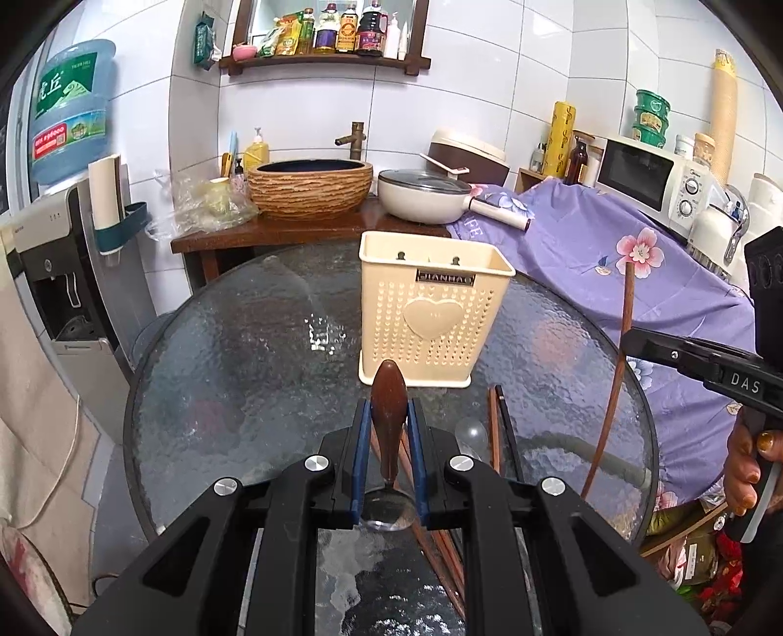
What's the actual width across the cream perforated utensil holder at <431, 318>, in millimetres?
Probably around 131 millimetres.

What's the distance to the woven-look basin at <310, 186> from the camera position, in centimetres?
About 68.0 centimetres.

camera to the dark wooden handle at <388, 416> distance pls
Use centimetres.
Around 11.4 centimetres.

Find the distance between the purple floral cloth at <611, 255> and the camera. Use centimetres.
It's 69.9 centimetres away.

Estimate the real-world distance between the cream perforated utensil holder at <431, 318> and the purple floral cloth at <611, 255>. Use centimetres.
Approximately 77.6 centimetres.

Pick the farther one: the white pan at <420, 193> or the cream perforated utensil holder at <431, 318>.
I'd go with the white pan.

